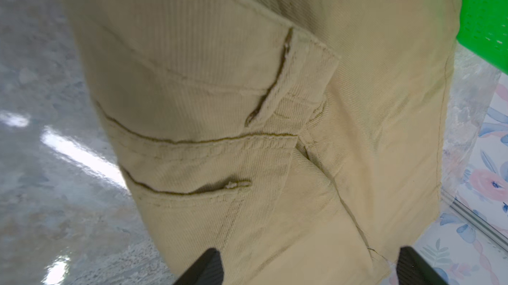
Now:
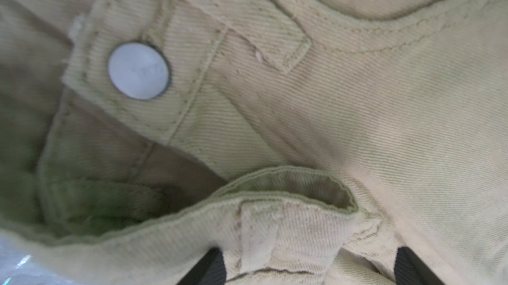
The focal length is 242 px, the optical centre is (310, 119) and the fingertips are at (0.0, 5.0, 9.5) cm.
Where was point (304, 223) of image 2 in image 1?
[315, 62]
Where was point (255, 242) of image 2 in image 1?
[291, 70]
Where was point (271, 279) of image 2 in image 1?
[261, 143]
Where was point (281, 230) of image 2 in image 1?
[304, 65]
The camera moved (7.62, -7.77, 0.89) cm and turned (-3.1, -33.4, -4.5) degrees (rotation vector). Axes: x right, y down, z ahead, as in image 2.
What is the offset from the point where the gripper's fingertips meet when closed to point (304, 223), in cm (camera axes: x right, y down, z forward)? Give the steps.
In image 1: (315, 62)
Lens distortion: small
Without the rotation = (315, 62) rotated by (3.1, 33.4, 4.5) degrees = (485, 40)
Disparity in y = 40 - 223 = -183 px
Pixels from centre = 40 - 119 = -79 px
Depth = (focal length × move down - pixels from centre × move ahead) / disparity = (242 × (-7.77) - (-79) × 0.89) / (-183) = (-1880.34 - (-70.31)) / (-183) = -1810.03 / (-183) = 9.9 cm
Right of the camera ≈ -0.2 cm
Down from the camera ≈ 4.0 cm
Offset = (right, down, depth) - fingertips = (-0.2, 4.0, 9.9) - (0.0, 5.0, 9.5) = (-0.2, -1.0, 0.4) cm
Would the fingertips close on that exact spot? maybe
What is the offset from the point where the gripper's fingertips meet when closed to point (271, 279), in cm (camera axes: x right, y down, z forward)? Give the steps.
In image 1: (261, 143)
Lens distortion: small
Without the rotation = (261, 143) rotated by (3.1, 33.4, 4.5) degrees = (406, 132)
Disparity in y = 132 - 279 = -147 px
Pixels from centre = 132 - 119 = 13 px
Depth = (focal length × move down - pixels from centre × move ahead) / disparity = (242 × (-7.77) - 13 × 0.89) / (-147) = (-1880.34 - 11.57) / (-147) = -1891.91 / (-147) = 12.9 cm
Right of the camera ≈ -2.1 cm
Down from the camera ≈ 8.0 cm
Offset = (right, down, depth) - fingertips = (-2.1, 8.0, 12.9) - (0.0, 5.0, 9.5) = (-2.1, 3.0, 3.4) cm
Would the fingertips close on that exact spot? no
